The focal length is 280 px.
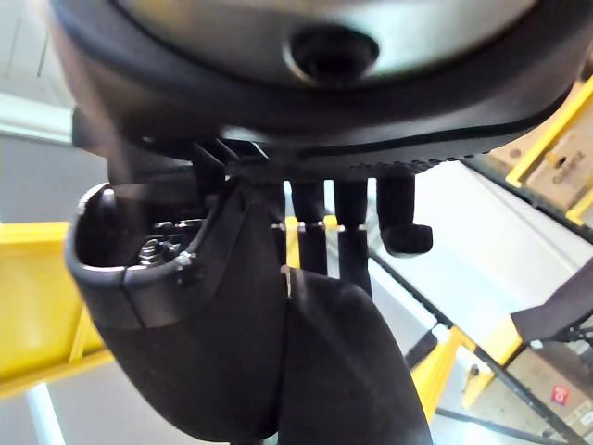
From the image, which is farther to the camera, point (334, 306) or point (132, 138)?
point (334, 306)

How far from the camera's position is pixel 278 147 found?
2.50 inches

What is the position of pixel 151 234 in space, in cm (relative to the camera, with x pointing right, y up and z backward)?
(-3.6, -0.2, -6.7)

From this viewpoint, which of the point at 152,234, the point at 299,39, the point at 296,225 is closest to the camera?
the point at 299,39

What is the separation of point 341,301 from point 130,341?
0.06m

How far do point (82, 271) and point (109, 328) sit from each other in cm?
1.4

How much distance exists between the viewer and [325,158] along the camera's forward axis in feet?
0.23

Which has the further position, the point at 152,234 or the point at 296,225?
the point at 296,225

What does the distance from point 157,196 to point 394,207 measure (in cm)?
10.0

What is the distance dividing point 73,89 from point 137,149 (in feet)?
0.05

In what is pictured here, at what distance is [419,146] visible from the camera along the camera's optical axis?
0.230 feet

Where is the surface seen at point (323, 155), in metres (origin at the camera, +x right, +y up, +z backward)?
(0.005, 0.017, -0.069)

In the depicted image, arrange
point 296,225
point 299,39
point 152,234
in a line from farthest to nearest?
point 296,225 > point 152,234 > point 299,39

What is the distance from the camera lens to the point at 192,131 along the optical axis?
0.196 ft

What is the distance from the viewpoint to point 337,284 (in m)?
0.09

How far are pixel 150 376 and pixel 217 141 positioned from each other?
5.9 centimetres

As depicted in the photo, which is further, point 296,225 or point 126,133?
point 296,225

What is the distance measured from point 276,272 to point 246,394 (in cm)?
3.3

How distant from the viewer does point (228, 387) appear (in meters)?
0.07

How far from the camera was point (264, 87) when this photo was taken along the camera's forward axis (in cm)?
5.3

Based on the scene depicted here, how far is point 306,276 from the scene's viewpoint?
9.5 centimetres

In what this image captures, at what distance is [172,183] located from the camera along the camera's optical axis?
0.226ft

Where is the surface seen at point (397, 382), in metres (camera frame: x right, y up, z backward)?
(0.026, -0.043, -0.078)
